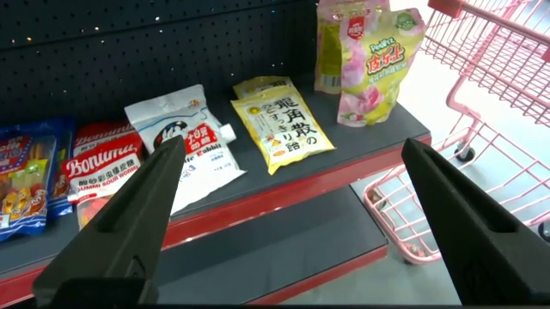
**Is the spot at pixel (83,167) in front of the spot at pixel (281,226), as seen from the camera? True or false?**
true

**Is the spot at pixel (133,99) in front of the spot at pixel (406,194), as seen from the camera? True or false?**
true

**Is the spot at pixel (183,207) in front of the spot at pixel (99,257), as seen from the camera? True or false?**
false

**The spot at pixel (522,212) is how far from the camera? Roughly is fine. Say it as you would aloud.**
one hundred five centimetres

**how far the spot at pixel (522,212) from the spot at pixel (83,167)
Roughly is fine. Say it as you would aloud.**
one hundred thirty-nine centimetres

